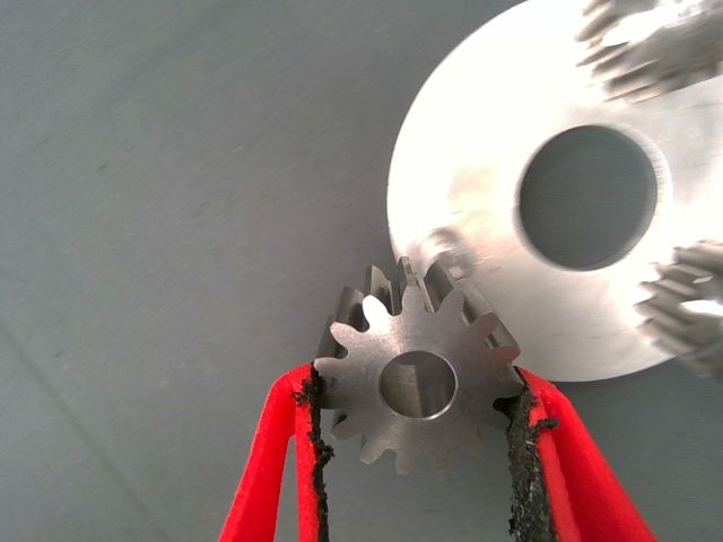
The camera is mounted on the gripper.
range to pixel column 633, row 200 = 16 centimeters.
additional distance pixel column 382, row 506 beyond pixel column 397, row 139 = 3 centimeters.
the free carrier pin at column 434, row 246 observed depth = 17 centimeters.
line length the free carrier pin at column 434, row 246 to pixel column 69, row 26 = 16 centimeters.
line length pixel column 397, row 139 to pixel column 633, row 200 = 9 centimeters.
